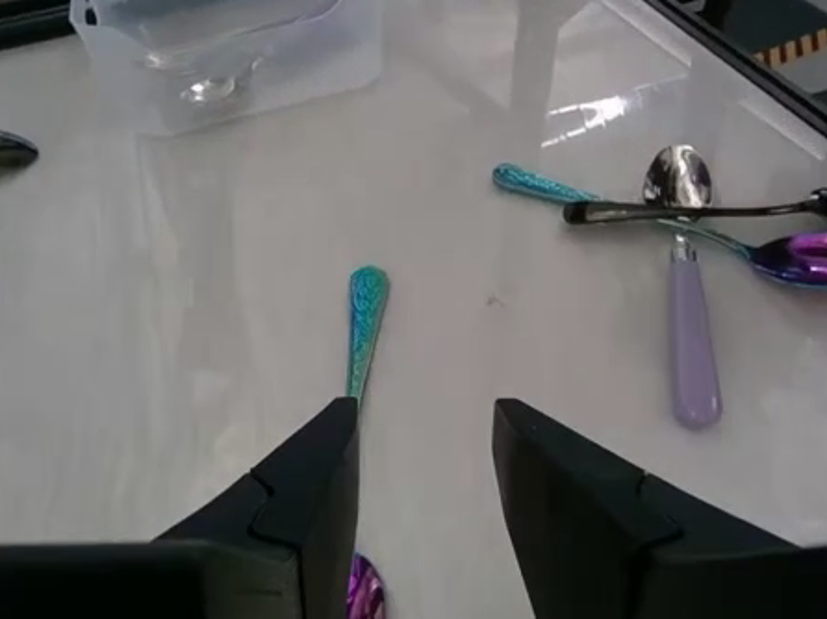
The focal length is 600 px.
**Question:** What is the fingertip distance to the teal handle near x=362, y=323?
**Answer:** 19.2 cm

